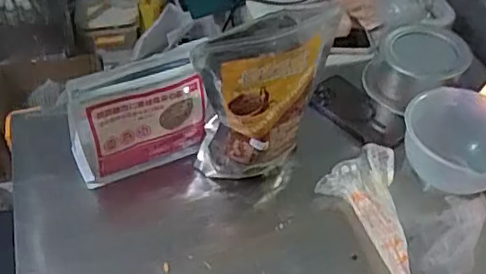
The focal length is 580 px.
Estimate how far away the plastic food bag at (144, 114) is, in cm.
76.8
